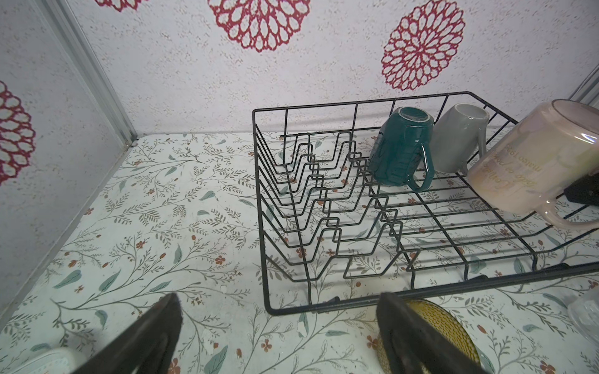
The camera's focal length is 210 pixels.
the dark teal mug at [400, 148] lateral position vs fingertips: right by 18.7 cm
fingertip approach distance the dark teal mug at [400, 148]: 26.4 cm
